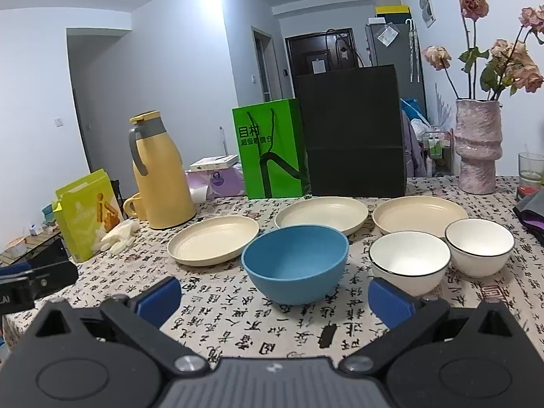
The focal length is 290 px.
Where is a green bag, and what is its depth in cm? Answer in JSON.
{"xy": [269, 129], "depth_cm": 78.4}
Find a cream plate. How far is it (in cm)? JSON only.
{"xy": [344, 214], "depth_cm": 65.7}
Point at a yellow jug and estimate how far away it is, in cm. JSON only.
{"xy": [157, 164], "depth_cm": 70.9}
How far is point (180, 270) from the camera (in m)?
0.550
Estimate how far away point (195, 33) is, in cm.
279.6
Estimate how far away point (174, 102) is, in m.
3.235
